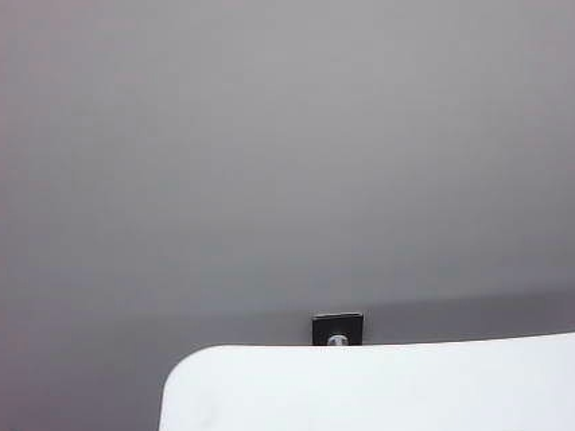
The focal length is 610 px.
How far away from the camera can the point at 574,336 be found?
0.579 metres

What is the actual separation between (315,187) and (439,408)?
1.407 feet

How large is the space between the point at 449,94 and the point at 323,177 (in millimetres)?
206

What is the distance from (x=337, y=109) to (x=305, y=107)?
4.4 centimetres

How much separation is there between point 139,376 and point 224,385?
21.93 inches

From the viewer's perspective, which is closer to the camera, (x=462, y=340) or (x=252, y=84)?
(x=252, y=84)

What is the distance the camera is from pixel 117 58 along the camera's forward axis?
0.766 meters

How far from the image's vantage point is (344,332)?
41.15 inches

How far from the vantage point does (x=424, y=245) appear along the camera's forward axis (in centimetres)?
95.3

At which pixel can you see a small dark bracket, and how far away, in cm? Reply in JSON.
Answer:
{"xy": [337, 330], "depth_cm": 104.5}

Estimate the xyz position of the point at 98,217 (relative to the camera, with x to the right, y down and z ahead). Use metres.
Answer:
(-0.267, 0.003, 0.884)

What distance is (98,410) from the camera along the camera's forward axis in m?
1.096

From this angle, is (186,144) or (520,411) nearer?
(520,411)

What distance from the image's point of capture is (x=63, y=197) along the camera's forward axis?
86.5 centimetres

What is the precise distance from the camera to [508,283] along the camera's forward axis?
1.008 metres

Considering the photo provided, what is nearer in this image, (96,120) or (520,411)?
(520,411)

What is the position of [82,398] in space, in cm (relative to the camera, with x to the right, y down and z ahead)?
(-35.1, 31.4, 107.9)

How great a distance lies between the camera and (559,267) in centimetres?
99.4
